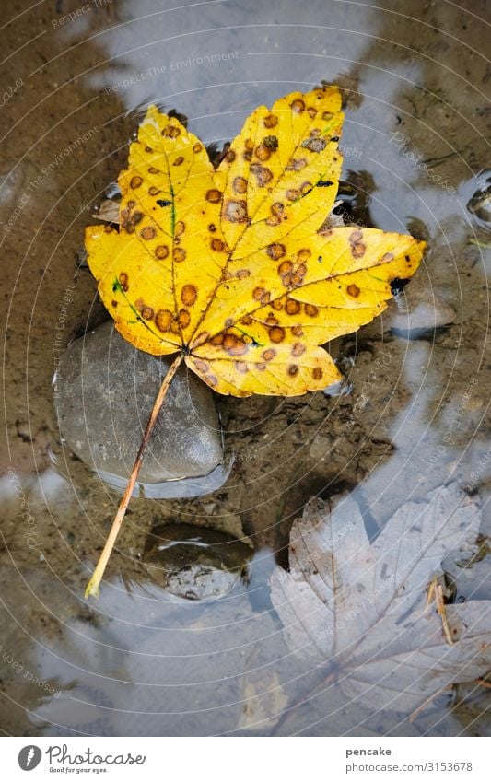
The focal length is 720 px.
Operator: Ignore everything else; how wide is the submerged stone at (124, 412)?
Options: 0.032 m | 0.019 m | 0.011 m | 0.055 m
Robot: 0.055 m
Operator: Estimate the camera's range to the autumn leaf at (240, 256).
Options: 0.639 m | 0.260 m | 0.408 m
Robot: 0.260 m
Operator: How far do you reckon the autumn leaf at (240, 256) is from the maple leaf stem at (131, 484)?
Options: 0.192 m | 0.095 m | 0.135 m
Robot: 0.095 m
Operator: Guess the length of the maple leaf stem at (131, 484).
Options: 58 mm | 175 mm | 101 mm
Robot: 101 mm
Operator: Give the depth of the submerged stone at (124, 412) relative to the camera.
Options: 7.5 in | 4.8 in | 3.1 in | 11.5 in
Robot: 11.5 in
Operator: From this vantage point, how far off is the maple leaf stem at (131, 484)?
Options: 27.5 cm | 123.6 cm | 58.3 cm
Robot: 27.5 cm
